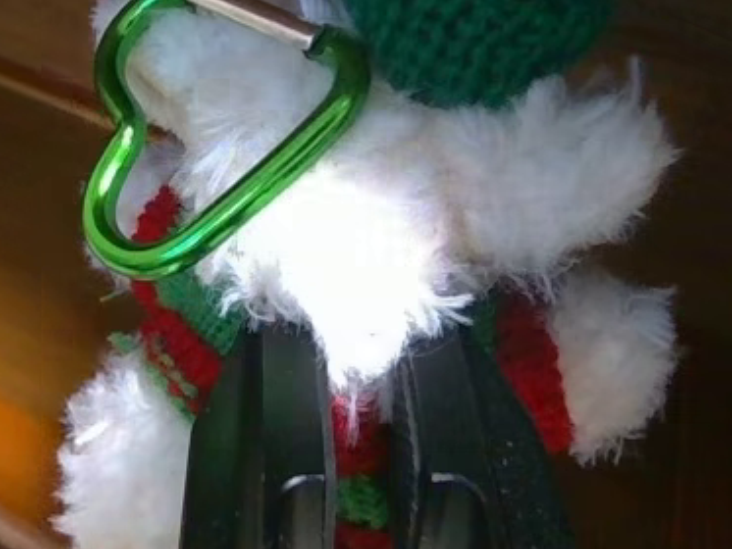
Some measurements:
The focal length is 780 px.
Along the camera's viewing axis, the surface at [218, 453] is seventy-seven millimetres out.
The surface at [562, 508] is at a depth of seventy-six millimetres.
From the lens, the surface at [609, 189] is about ninety-three millimetres away.
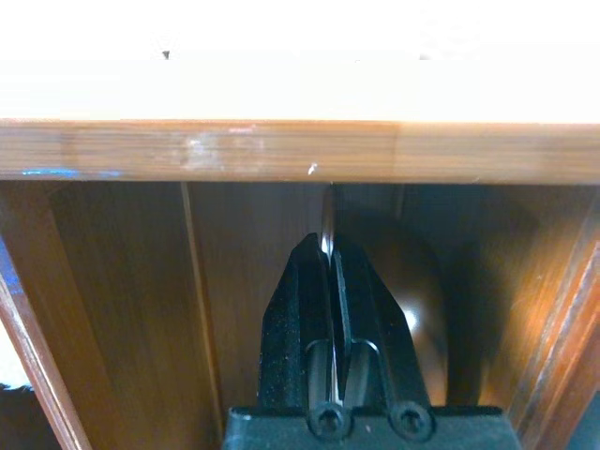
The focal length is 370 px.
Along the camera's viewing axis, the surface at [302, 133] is seventy-four millimetres out.
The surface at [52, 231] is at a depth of one hundred twenty-five millimetres.
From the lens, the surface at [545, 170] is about seventy-eight millimetres away.
